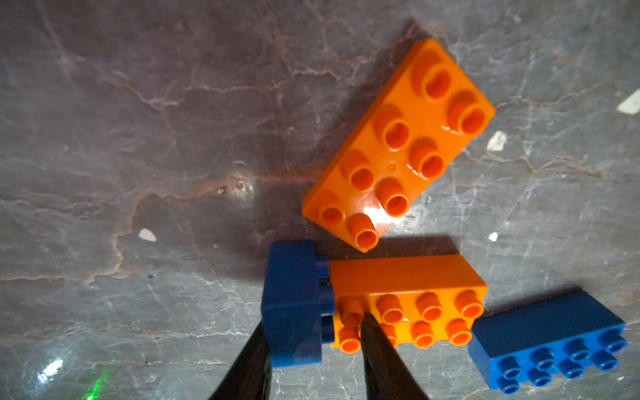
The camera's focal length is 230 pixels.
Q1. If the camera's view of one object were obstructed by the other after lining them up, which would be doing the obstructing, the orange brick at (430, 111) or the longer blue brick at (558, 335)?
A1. The orange brick

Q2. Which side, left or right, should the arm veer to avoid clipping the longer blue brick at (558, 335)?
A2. Left

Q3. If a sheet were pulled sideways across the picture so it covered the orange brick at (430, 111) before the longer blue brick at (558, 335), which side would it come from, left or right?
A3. Left

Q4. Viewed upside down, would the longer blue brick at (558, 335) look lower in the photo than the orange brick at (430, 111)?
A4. No

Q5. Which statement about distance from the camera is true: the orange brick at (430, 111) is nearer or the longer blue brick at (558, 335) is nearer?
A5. The orange brick is nearer

